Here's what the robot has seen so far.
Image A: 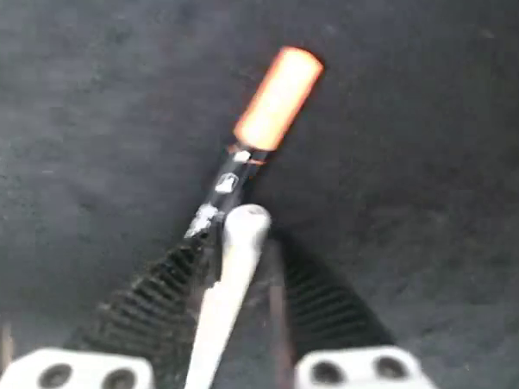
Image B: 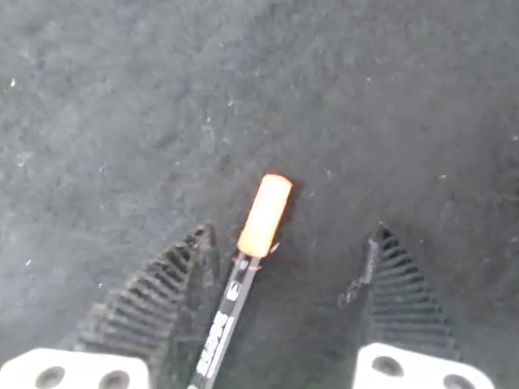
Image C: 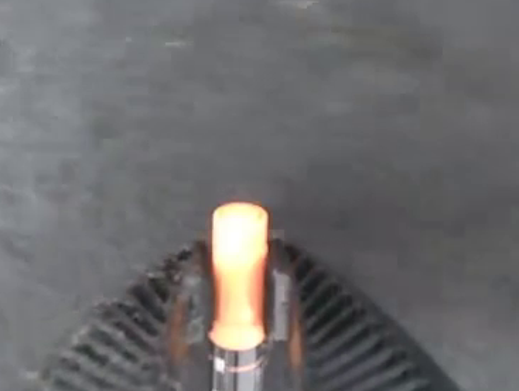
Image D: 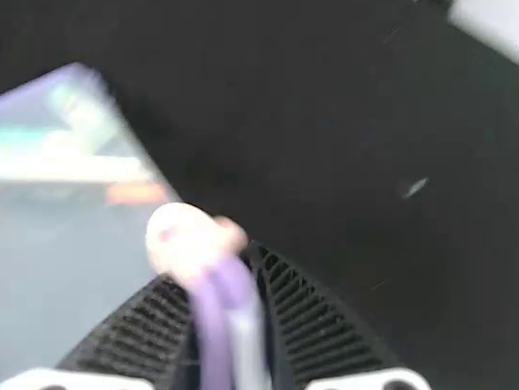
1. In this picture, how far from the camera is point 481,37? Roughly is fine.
Roughly 0.40 m
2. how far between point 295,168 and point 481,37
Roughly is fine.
Roughly 0.23 m
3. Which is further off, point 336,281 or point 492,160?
Point 492,160
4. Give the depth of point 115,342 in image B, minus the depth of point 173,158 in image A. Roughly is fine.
-0.03 m
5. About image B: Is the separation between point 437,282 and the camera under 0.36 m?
Yes
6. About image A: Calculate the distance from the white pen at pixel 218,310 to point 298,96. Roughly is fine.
Roughly 0.08 m
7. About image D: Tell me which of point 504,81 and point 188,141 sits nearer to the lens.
Point 188,141
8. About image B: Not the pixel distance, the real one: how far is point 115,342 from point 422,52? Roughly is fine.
Roughly 0.12 m
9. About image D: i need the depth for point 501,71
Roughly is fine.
Roughly 0.40 m
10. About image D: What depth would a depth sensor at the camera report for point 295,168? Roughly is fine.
Roughly 0.34 m
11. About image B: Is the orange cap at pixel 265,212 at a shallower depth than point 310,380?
Yes
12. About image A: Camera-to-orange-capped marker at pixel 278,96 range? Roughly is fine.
Roughly 0.10 m
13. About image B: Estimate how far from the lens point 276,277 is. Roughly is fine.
Roughly 0.15 m
